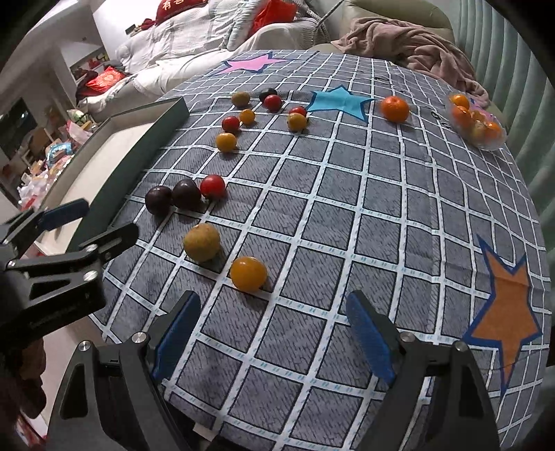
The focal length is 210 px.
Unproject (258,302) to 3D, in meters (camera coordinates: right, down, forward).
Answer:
(-0.009, 0.042, 0.134)

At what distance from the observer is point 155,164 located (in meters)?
0.227

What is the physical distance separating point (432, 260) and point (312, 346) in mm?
109

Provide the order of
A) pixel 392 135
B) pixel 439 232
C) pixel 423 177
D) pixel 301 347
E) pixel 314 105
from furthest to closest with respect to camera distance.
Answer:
pixel 314 105
pixel 392 135
pixel 423 177
pixel 439 232
pixel 301 347

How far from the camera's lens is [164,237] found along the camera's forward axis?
0.555 ft

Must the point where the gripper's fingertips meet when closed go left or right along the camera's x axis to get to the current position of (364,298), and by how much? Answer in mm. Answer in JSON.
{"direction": "right", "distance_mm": 46}

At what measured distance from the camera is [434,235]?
0.450 ft

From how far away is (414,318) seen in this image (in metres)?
0.111

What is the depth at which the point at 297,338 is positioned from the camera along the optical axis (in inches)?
4.70

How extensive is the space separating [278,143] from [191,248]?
143 mm

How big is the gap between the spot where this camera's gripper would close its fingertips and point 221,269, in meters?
0.044

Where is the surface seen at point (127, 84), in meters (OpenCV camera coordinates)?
(-1.253, -1.325, 1.161)

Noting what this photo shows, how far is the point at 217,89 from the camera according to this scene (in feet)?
1.080

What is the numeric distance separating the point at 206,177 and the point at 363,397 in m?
0.201

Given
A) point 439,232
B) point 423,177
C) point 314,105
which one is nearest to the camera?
point 439,232

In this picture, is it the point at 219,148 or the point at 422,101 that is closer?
the point at 219,148

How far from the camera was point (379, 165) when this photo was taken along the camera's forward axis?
0.592 ft

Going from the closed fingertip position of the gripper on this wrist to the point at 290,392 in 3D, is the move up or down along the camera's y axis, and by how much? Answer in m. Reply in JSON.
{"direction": "down", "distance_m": 0.055}

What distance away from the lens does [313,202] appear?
0.548ft

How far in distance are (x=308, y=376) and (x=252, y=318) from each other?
52mm

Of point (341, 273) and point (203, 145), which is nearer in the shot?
point (341, 273)

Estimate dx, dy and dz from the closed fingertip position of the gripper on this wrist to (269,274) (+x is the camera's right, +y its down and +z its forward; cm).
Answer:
(-0.3, -1.1, 1.4)

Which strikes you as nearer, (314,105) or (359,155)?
(359,155)

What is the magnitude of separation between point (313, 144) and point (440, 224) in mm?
147

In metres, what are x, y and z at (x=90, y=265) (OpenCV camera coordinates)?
(-0.098, 0.015, 0.083)

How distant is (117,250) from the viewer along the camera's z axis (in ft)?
0.369

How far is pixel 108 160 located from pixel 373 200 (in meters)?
0.375
